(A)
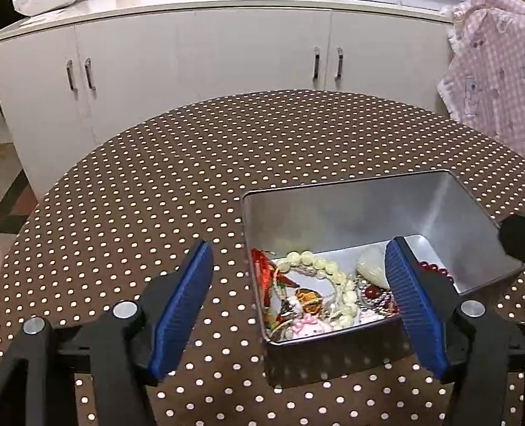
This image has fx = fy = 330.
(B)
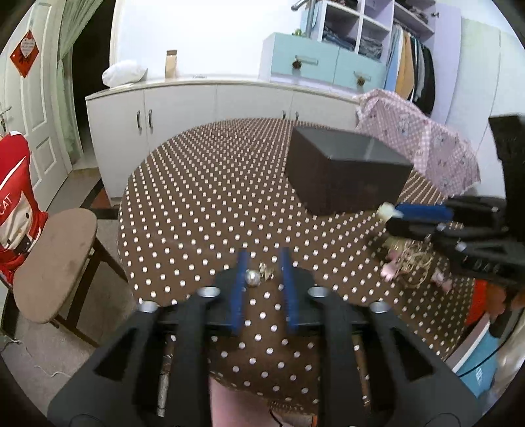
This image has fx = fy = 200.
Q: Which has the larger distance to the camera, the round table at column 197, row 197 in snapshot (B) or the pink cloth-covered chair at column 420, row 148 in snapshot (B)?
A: the pink cloth-covered chair
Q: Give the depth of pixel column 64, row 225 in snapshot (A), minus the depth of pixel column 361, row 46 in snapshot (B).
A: -59.6 centimeters
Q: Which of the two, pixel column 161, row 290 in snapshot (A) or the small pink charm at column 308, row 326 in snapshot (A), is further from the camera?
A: the small pink charm at column 308, row 326 in snapshot (A)
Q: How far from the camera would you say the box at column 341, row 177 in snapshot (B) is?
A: 17.9 centimeters
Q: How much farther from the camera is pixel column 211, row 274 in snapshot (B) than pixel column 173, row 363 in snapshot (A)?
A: 6.0 centimeters
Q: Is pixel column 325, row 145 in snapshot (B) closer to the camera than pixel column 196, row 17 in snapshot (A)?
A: yes
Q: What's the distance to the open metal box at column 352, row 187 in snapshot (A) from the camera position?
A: 19.4 centimeters
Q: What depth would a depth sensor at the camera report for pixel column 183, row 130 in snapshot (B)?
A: 92.1 centimeters
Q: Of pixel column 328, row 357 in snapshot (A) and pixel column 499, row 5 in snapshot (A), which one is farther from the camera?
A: pixel column 499, row 5 in snapshot (A)
